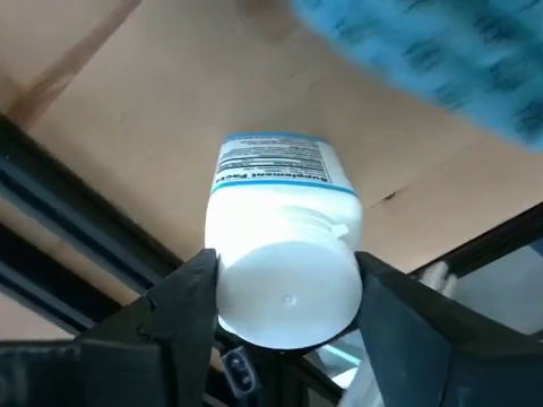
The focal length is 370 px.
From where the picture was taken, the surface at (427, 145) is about 0.163 metres away.
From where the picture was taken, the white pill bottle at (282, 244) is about 0.089 metres away.
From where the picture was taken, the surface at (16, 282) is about 0.171 metres away.
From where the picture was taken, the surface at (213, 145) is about 0.160 metres away.
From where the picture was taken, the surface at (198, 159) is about 0.164 metres away.
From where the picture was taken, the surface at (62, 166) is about 0.161 metres away.
